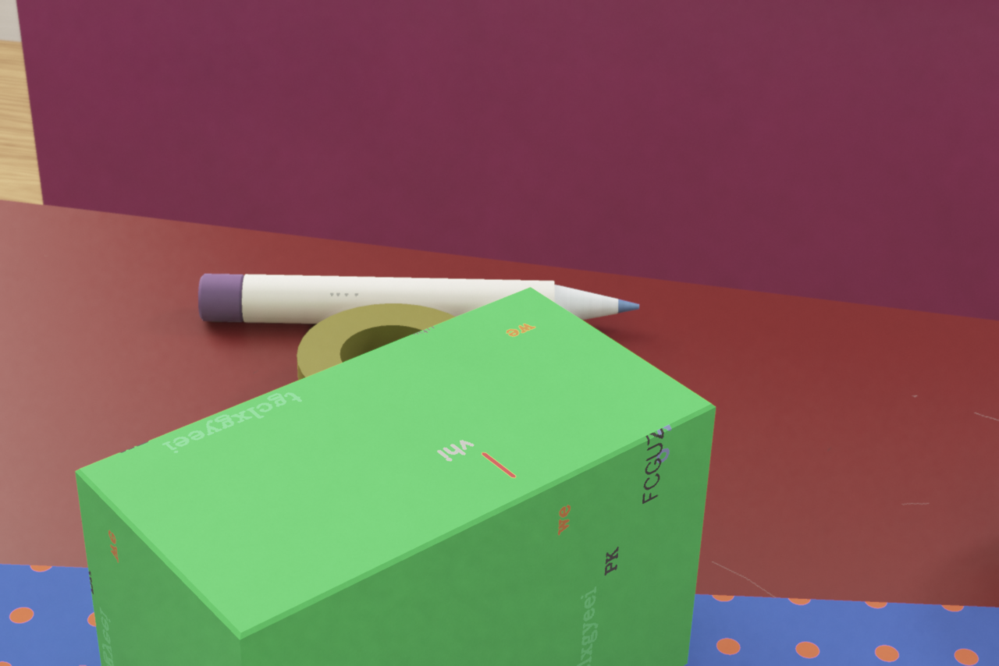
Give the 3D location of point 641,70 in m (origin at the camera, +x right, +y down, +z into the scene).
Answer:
(0.067, -0.124, 0.826)

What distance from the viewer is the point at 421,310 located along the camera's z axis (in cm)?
56.0

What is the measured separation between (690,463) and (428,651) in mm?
78

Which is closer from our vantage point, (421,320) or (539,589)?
(539,589)

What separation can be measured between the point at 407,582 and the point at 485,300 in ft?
0.742

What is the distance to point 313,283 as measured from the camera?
579 millimetres

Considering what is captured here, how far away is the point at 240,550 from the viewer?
35.7 cm

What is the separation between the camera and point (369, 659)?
36.4 cm

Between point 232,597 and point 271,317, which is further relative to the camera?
point 271,317

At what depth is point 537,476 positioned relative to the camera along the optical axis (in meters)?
0.380

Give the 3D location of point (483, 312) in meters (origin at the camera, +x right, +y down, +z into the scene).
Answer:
(-0.004, -0.005, 0.436)

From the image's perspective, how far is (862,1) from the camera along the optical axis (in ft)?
2.583

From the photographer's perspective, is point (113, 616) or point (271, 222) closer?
point (113, 616)

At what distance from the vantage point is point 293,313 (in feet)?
1.898

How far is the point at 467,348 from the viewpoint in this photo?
0.422 m

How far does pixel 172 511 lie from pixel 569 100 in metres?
0.508

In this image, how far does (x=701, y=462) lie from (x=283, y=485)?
0.330 feet

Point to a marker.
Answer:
[362, 292]
